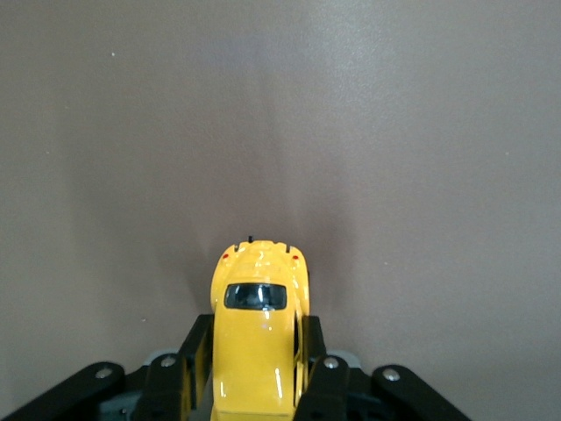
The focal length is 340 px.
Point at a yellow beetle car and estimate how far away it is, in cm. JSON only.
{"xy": [259, 293], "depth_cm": 13.8}
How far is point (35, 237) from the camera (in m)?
0.178
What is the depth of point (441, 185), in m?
0.161
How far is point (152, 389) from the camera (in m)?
0.099
